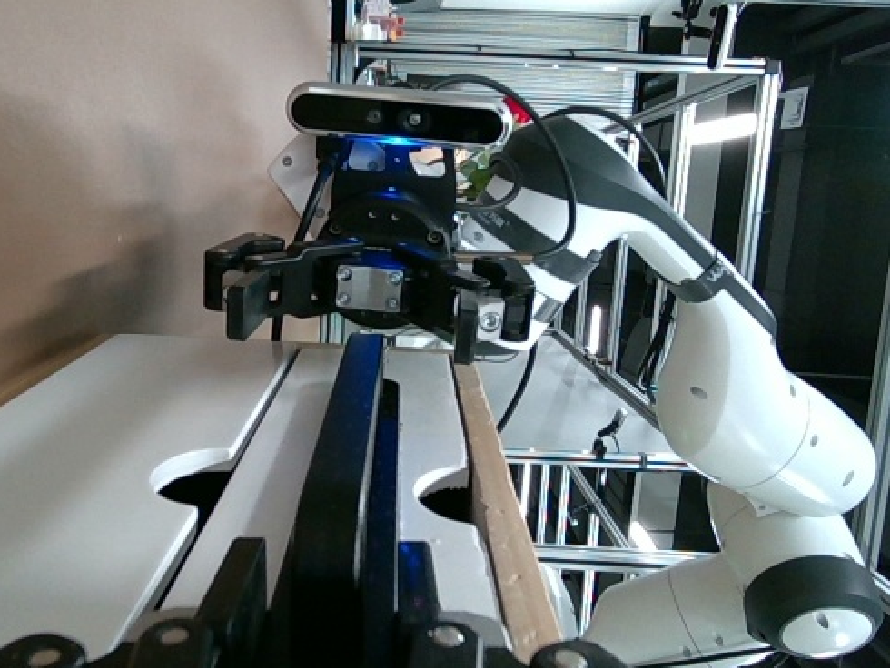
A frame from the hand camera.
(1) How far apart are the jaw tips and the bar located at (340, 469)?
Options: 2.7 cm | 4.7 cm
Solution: 2.7 cm
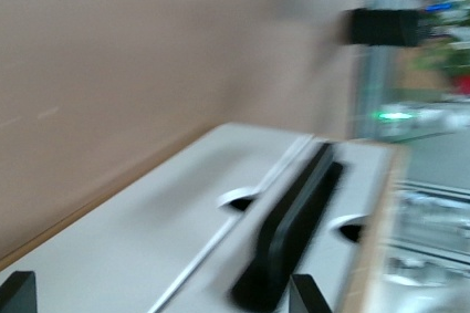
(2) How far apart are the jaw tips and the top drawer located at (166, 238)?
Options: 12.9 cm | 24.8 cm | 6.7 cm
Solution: 12.9 cm
